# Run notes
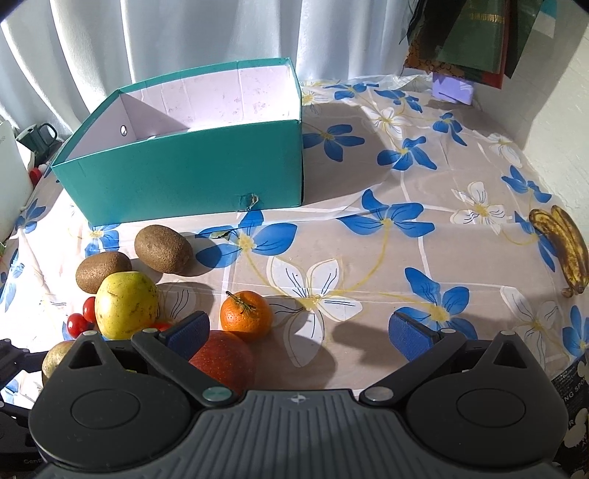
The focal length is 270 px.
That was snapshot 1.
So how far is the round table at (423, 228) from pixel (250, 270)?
distance from the round table at (423, 228) to pixel (250, 270) is roughly 8in
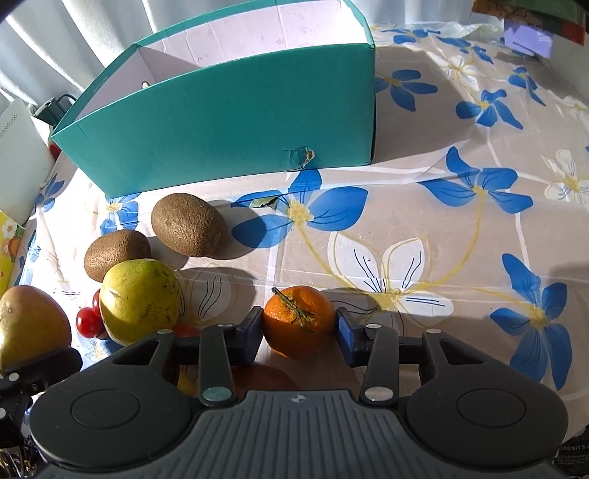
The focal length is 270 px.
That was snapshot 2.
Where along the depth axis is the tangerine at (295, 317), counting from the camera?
The depth at the tangerine at (295, 317) is 5in.
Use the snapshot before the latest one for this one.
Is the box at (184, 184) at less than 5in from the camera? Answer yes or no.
No.
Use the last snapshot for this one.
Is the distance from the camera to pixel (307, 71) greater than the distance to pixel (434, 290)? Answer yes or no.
No.
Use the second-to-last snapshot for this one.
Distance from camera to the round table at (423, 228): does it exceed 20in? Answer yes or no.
No.
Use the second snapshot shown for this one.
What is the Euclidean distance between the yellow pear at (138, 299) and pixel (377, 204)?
The vector from the yellow pear at (138, 299) to pixel (377, 204) has a length of 7in.
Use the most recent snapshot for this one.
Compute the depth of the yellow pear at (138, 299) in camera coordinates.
The yellow pear at (138, 299) has a depth from the camera of 5in.
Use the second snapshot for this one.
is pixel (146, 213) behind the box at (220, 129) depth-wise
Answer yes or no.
Yes.
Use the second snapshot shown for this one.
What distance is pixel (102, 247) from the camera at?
Measured from the camera, pixel (102, 247) is 7in away.
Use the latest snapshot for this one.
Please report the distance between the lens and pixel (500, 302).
Pixel (500, 302) appears at a camera distance of 6in.
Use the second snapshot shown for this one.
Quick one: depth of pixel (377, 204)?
The camera sees pixel (377, 204) at a depth of 8in.
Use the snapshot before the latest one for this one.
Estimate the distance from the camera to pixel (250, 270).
Judging by eye, pixel (250, 270) is 10in from the camera.
